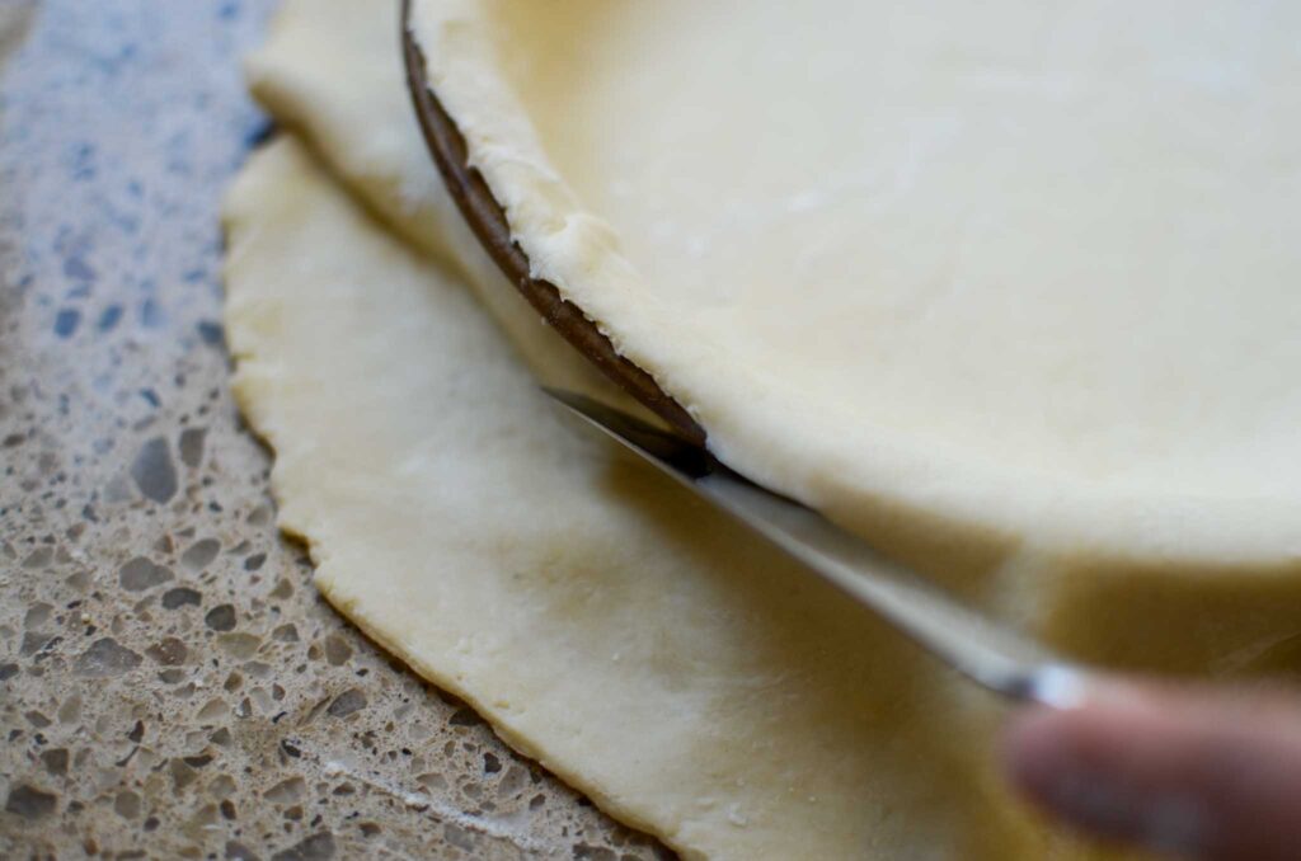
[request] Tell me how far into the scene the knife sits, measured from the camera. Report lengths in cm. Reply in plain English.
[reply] The depth is 23.9 cm.
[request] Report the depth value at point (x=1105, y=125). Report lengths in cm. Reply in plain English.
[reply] 31.7 cm from the camera.
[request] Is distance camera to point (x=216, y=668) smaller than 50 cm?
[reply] Yes.
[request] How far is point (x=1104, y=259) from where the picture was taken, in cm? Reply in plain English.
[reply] Depth: 29.4 cm.
